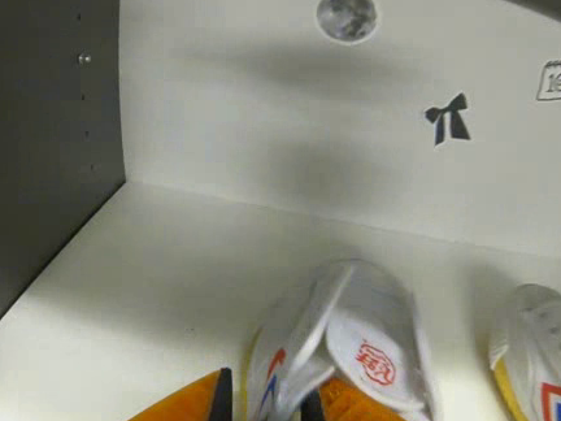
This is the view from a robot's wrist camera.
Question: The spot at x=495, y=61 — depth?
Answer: Approx. 22.1 centimeters

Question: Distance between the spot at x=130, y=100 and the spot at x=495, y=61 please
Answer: Approx. 25.4 centimeters

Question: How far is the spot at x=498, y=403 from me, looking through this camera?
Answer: Approx. 18.4 centimeters

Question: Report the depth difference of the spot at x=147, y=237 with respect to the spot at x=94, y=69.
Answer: Approx. 4.5 centimeters

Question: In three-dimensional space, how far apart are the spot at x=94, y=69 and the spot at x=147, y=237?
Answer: Approx. 13.2 centimeters

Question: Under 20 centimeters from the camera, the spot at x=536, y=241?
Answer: No

